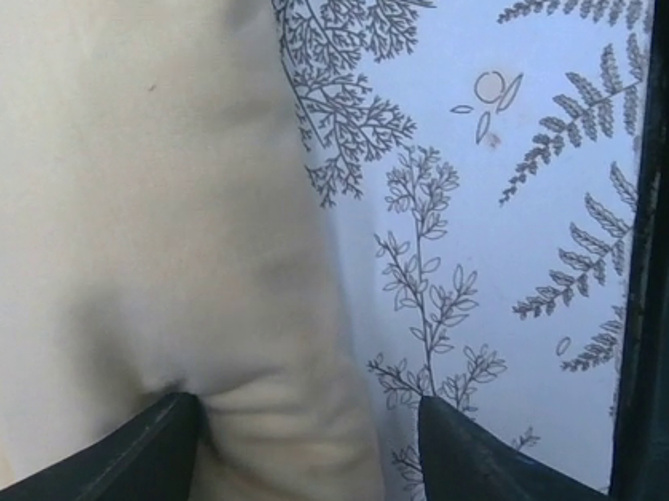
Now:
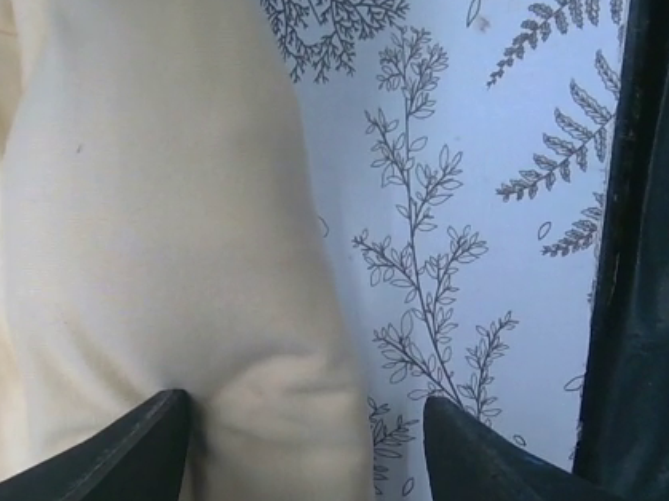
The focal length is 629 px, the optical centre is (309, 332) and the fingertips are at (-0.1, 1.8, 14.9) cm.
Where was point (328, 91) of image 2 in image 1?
[335, 216]
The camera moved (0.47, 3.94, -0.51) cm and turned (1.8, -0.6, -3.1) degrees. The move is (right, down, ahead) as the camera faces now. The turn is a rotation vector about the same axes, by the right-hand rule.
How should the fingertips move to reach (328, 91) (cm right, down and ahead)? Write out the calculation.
Match in image 1: (335, 216)
Lens distortion: small
With the camera's turn undone = (335, 216) rotated by (-1.8, 0.6, 3.1) degrees = (347, 238)
Shift in y = 238 - 91 = 147 px
Pixels from centre = 238 - 332 = -94 px
Depth = (focal length * move down - pixels from centre * move ahead) / shift = (629 * 3.94 - (-94) * (-0.51)) / 147 = (2478.26 - 47.94) / 147 = 2430.32 / 147 = 16.5 cm
Right of the camera = (x - centre x) * depth / focal length = (328 - 309) * 16.5 / 629 = 0.5 cm
Down from the camera = (y - centre y) * depth / focal length = (91 - 332) * 16.5 / 629 = -6.3 cm
From the fingertips = (right, down, depth) - fingertips = (0.5, -6.3, 16.5) - (-0.1, 1.8, 14.9) = (0.6, -8.1, 1.6) cm
Is that point where the fingertips would close? no
